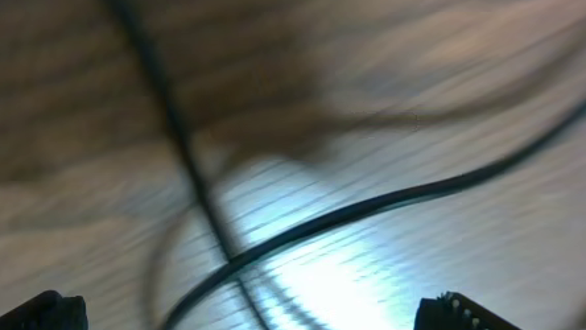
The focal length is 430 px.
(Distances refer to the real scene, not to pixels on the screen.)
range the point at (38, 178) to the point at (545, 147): 16.1 cm
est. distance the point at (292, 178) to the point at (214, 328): 5.7 cm
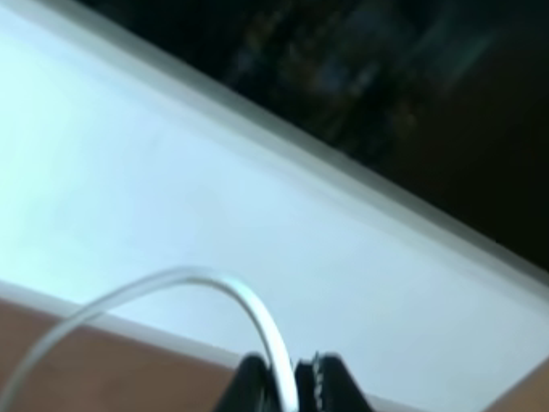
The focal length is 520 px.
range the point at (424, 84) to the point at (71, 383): 65.9 cm
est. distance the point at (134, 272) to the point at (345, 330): 35.4 cm
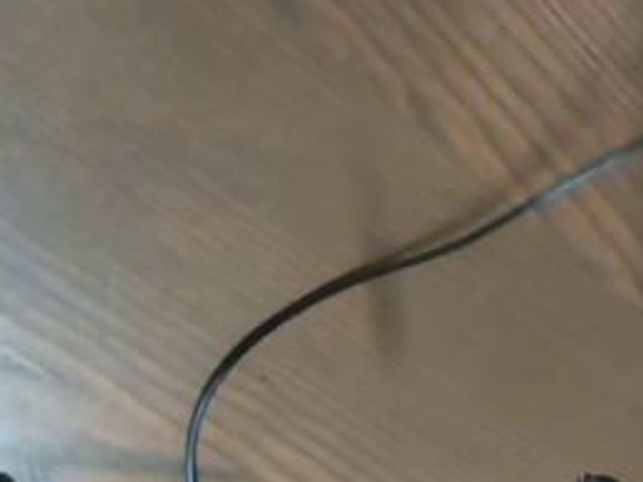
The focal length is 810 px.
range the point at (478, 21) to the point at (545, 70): 4.6 cm
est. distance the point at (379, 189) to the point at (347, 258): 3.5 cm
